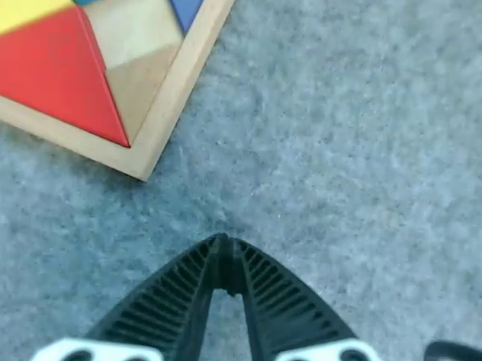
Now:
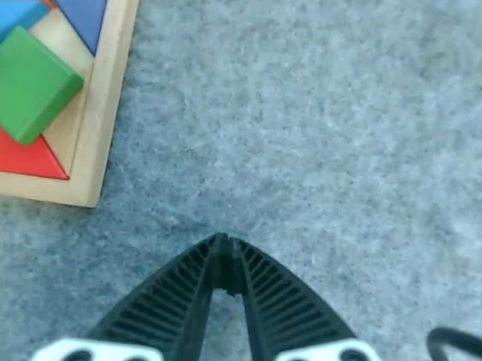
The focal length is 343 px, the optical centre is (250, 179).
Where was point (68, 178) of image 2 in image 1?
[129, 146]
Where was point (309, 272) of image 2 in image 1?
[340, 300]
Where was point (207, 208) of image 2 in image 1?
[257, 212]
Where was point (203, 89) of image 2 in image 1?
[280, 96]
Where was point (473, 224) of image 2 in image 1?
out of view
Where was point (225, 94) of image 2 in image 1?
[300, 107]
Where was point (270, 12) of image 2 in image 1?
[363, 42]
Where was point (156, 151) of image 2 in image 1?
[219, 144]
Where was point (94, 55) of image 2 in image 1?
[184, 35]
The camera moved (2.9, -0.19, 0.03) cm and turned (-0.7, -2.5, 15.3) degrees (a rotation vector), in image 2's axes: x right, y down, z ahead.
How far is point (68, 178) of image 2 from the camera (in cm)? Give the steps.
In image 1: (129, 146)
Lens distortion: small
With the camera's turn undone = (129, 146) rotated by (0.7, 2.5, -15.3) degrees = (140, 173)
Parallax in x = 140 − 68 = 72 px
Pixels from centre = 140 − 250 = -110 px
Depth = (focal length × move right − pixels from centre × move ahead) / parallax = (343 × 2.9 − (-110) × 0.03) / 72 = (994.7 − (-3.3)) / 72 = 998 / 72 = 13.9 cm
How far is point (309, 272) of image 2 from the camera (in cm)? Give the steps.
In image 1: (340, 300)
Lens distortion: small
With the camera's turn undone = (340, 300) rotated by (0.7, 2.5, -15.3) degrees = (384, 267)
Parallax in x = 384 − 309 = 75 px
Pixels from centre = 384 − 250 = 134 px
Depth = (focal length × move right − pixels from centre × move ahead) / parallax = (343 × 2.9 − 134 × 0.03) / 75 = (994.7 − 4.02) / 75 = 990.68 / 75 = 13.2 cm
